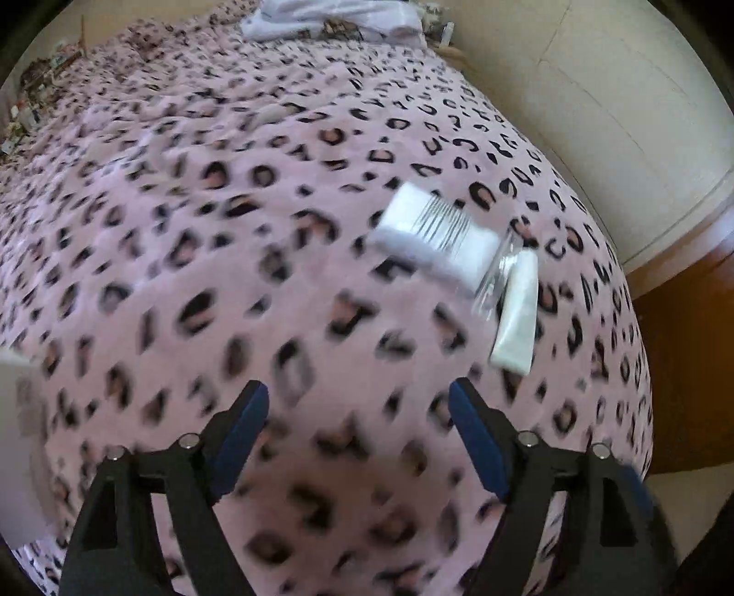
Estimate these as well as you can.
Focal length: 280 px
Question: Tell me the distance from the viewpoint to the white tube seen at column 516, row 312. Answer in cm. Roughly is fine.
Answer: It's roughly 20 centimeters from the lens.

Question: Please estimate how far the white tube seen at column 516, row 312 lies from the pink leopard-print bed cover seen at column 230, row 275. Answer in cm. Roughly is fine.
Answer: roughly 22 centimeters

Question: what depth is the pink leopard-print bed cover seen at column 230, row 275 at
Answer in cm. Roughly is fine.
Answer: Approximately 19 centimeters.

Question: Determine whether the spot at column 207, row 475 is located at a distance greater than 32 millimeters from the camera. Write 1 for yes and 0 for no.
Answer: 1

